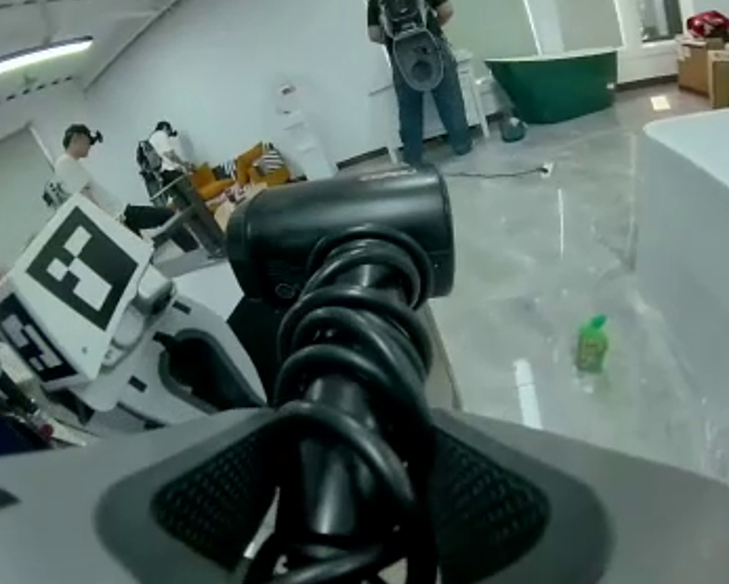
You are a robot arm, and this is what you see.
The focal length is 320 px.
**Question:** How far apart are point (612, 108) and point (549, 87) in real space, point to point in meters?
**Answer:** 0.74

**Question:** Say the depth of point (549, 87). Give it in meters.
**Answer:** 2.19

**Question:** What distance is there between point (480, 93) and point (528, 78) in meters?
**Answer:** 0.64

**Question:** Estimate how far from the lens point (524, 290) is. Give it in meters.
**Answer:** 1.24

**Question:** Is point (547, 47) less than 1 metre out from the lens? Reply YES or NO.
**Answer:** NO

**Question:** Depth-wise, how much farther is point (480, 93) than point (551, 330) in meters?
**Answer:** 1.70

**Question:** Estimate how far from the lens point (528, 78) is. Give it in meters.
**Answer:** 2.19

**Question:** Could you check if point (612, 108) is closer to the camera than 1.4 metres? Reply YES or NO.
**Answer:** NO

